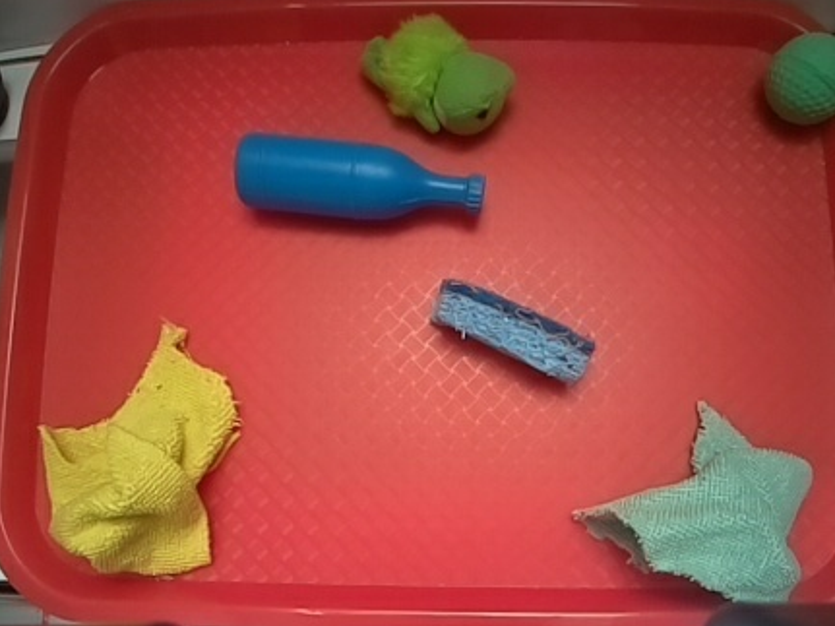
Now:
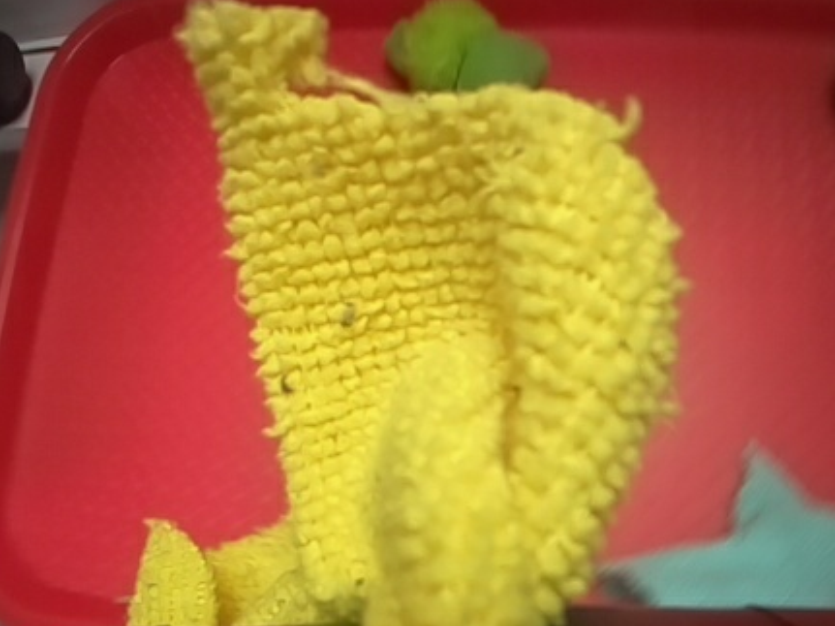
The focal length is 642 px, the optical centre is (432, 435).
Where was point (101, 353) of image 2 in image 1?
[112, 355]
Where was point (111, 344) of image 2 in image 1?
[121, 345]
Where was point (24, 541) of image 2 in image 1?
[52, 536]
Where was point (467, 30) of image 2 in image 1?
[441, 49]
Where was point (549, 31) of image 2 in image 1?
[508, 43]
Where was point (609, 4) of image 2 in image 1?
[561, 18]
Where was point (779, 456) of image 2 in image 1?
[725, 412]
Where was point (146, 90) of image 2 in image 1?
[131, 100]
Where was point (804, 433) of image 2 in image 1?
[744, 391]
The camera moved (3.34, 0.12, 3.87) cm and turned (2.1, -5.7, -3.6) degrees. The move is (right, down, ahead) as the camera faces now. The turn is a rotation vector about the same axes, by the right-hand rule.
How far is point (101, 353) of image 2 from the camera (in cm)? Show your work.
In image 1: (112, 355)
Lens distortion: small
With the camera's turn undone = (112, 355) rotated by (-2.1, 5.7, 3.6) degrees = (194, 365)
Parallax in x = 194 - 101 = 93 px
Pixels from centre = 194 - 432 = -238 px
Depth = (focal length × move right - pixels from centre × move ahead) / parallax = (642 × 3.34 - (-238) × 3.87) / 93 = (2144.28 - (-921.06)) / 93 = 3065.34 / 93 = 33.0 cm
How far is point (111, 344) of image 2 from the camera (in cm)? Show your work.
In image 1: (121, 345)
Lens distortion: small
With the camera's turn undone = (121, 345) rotated by (-2.1, 5.7, 3.6) degrees = (203, 356)
Parallax in x = 203 - 111 = 92 px
Pixels from centre = 203 - 432 = -229 px
Depth = (focal length × move right - pixels from centre × move ahead) / parallax = (642 × 3.34 - (-229) × 3.87) / 92 = (2144.28 - (-886.23)) / 92 = 3030.51 / 92 = 32.9 cm
